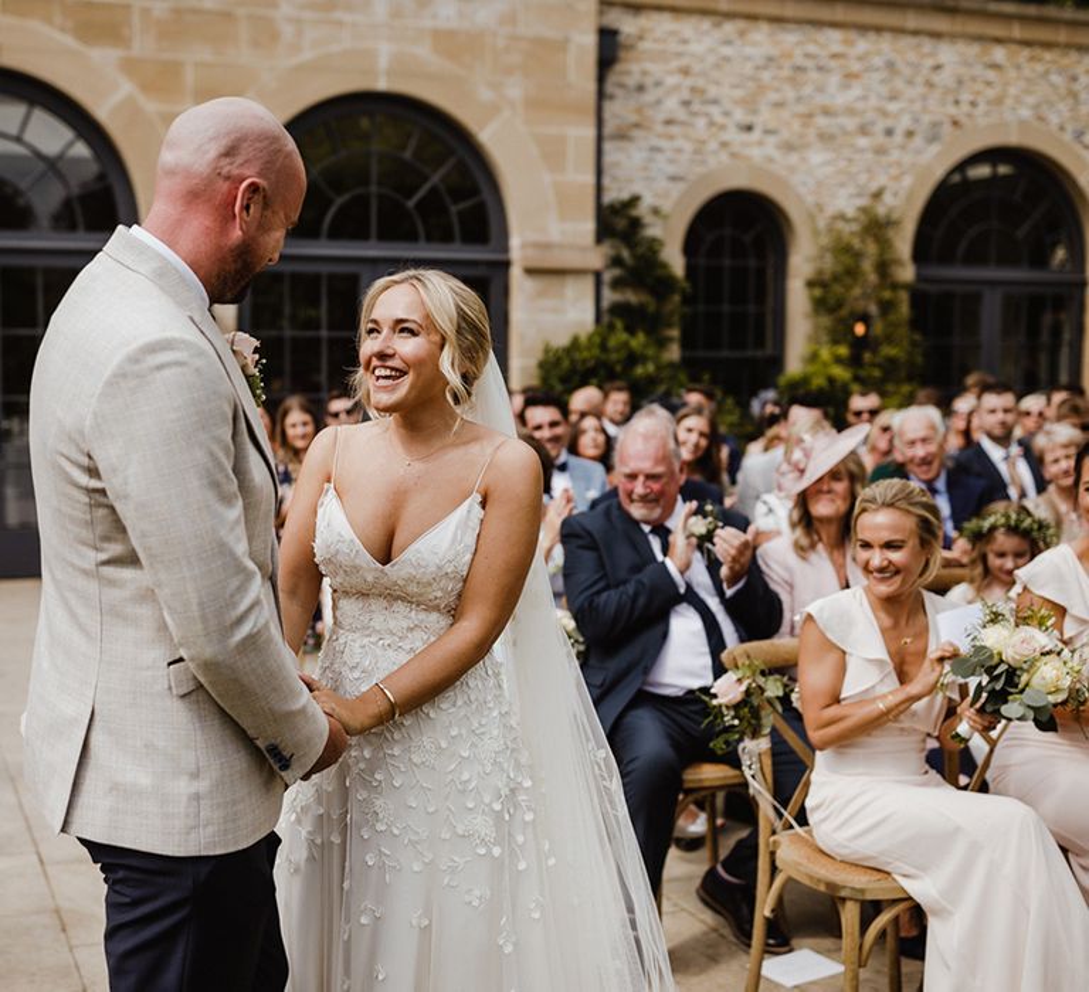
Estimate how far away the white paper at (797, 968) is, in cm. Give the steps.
Edges: (763, 976), (834, 960)
True size ≈ 23.3 cm
Size in pixels = √((834 - 763)² + (976 - 960)²) = 73 px
Focal length ≈ 1280 px
Depth = focal length · true size / size in pixels = 1280 · 23.3 / 73 = 408.5 cm
